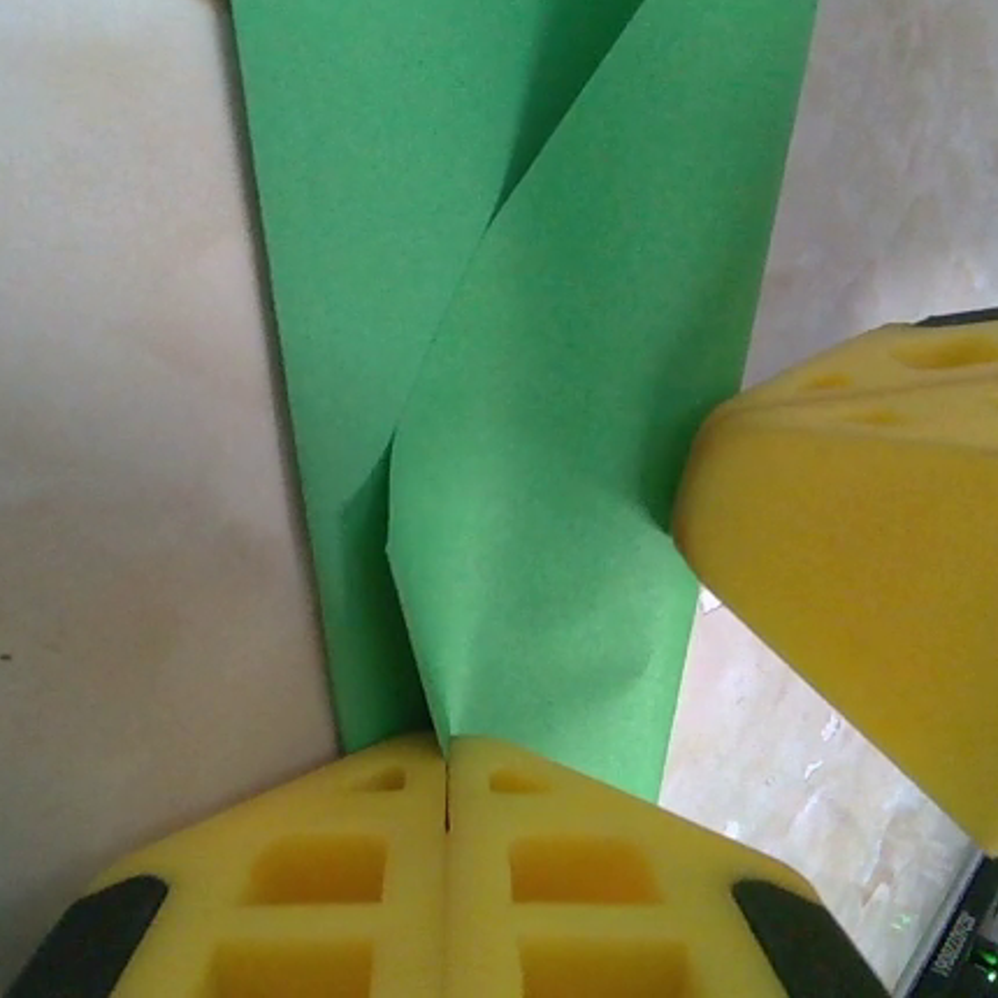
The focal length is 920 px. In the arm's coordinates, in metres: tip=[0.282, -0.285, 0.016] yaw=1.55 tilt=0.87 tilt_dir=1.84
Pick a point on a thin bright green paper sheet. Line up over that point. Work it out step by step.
Thin bright green paper sheet: pixel (514, 265)
Spot straight below the gripper: (421, 768)
Error right in the image ≈ 0.005 m
Error up in the image ≈ 0.052 m
Image right, in the arm's axes = (cos(yaw), sin(yaw)) = (cos(1.55), sin(1.55)) = (0.021, 1.000)
Image up, in the arm's axes = (-sin(yaw), cos(yaw)) = (-1.000, 0.021)
Move = error right · image right + error up · image up = 0.005 · (0.021, 1.000) + 0.052 · (-1.000, 0.021) = (-0.052, 0.006) m
Target = tip + move = (0.282, -0.285) + (-0.052, 0.006) = (0.230, -0.279) m
Length of the move = √((-0.052)² + 0.006²) = 0.052 m
Lined up already (within 0.02 m)? 0.052 ≥ 0.02, so no
